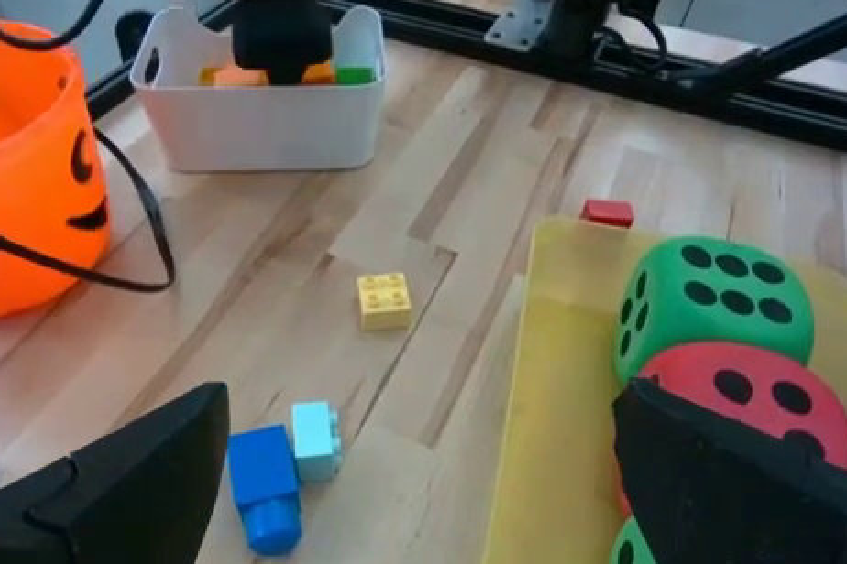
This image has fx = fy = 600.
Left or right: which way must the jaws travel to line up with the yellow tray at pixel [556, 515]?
The yellow tray at pixel [556, 515]? right.
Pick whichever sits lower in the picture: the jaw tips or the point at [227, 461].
In the picture, the point at [227, 461] appears lower than the jaw tips.
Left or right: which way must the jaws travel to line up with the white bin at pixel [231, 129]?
The white bin at pixel [231, 129]? left.
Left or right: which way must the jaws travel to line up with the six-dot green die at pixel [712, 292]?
The six-dot green die at pixel [712, 292]? right.
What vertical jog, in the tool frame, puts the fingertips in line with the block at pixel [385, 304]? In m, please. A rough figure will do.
The gripper's vertical error to the block at pixel [385, 304], expressed in its own frame, is 0.08 meters down.
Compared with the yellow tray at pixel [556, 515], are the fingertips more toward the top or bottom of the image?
The fingertips are nearer the top of the image than the yellow tray at pixel [556, 515].
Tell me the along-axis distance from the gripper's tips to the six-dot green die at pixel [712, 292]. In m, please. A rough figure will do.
Approx. 0.20 meters.
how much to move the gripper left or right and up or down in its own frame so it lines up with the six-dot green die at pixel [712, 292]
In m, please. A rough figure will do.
It's 0.17 meters to the right and 0.05 meters down in the gripper's frame.
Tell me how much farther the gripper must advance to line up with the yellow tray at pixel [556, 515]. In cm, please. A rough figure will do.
The yellow tray at pixel [556, 515]: 16 centimeters.
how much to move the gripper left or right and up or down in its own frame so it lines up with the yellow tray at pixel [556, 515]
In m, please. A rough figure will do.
The in-plane displacement from the gripper axis to the yellow tray at pixel [556, 515] amounts to 0.09 meters to the right and 0.16 meters down.
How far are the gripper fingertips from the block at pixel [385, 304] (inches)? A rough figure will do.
11 inches from the fingertips.
